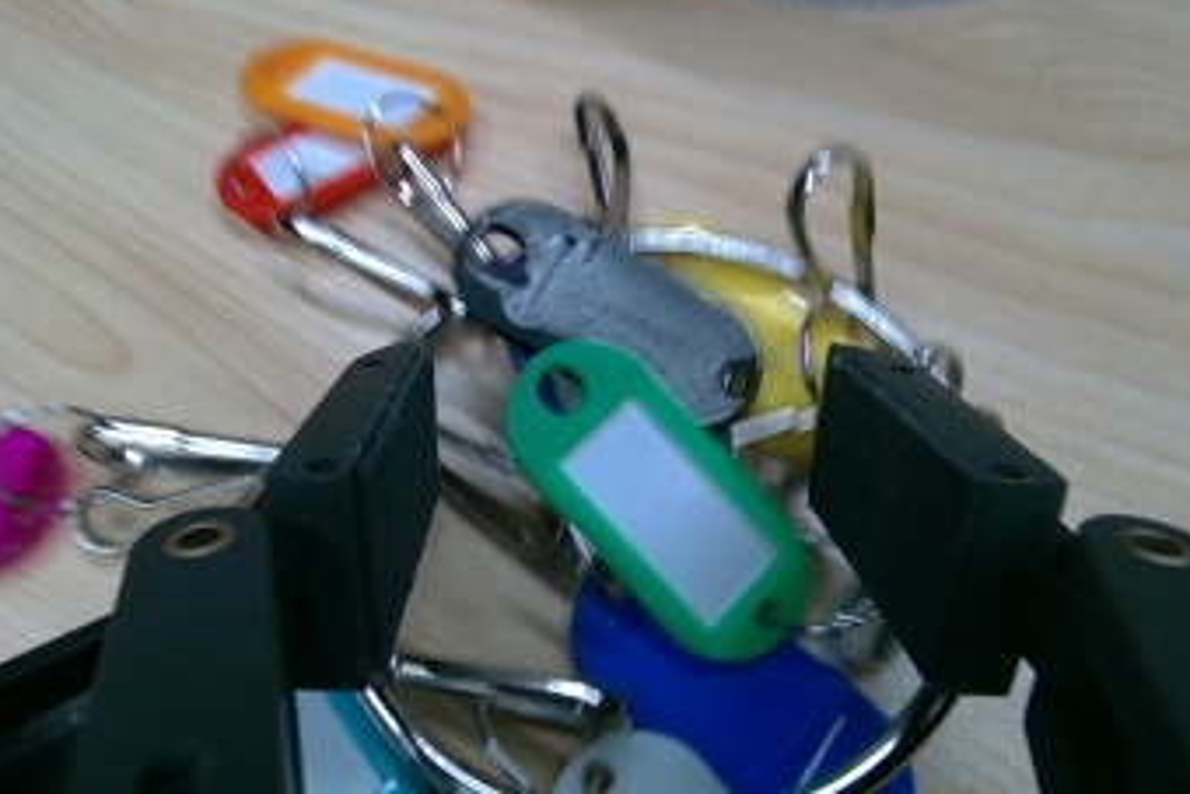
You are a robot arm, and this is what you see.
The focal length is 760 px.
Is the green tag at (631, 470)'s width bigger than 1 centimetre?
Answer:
yes
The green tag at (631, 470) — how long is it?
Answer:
I make the green tag at (631, 470) about 4.7 centimetres.
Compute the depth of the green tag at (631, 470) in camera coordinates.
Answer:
Maybe 9.7 centimetres.
